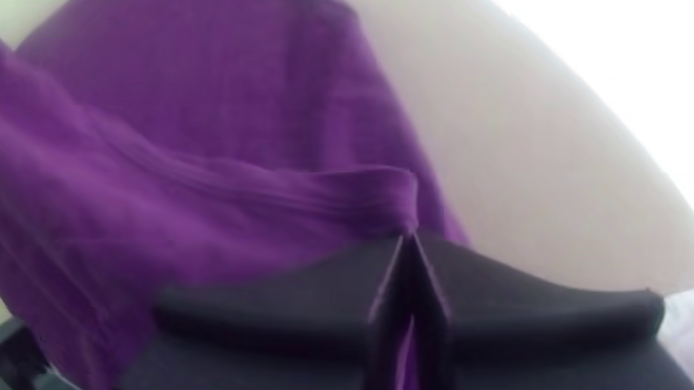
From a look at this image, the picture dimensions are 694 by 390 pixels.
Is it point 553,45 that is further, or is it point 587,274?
point 553,45

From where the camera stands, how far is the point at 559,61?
304 mm

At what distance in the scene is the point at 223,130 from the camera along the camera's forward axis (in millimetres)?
225

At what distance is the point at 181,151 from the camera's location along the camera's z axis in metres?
0.217

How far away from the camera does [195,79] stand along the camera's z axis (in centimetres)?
23.9

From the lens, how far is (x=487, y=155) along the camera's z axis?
0.832ft

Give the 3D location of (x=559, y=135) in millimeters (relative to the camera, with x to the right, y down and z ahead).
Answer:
(182, -48, 270)

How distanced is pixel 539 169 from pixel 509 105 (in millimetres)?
61

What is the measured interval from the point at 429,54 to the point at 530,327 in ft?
0.933

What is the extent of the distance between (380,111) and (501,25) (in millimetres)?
196

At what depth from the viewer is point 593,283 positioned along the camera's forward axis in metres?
0.226

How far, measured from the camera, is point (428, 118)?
0.849ft

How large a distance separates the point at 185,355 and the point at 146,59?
0.276 meters

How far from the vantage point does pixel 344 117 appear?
0.717 feet

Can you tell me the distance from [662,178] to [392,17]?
1.068 ft

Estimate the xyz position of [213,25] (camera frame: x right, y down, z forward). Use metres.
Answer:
(-0.116, -0.134, 0.263)

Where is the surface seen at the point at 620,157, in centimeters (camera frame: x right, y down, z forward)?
(25.8, -2.8, 27.1)

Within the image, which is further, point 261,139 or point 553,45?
point 553,45

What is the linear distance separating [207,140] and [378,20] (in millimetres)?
178

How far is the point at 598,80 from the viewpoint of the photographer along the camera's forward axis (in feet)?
1.021

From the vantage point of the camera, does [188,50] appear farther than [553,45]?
No
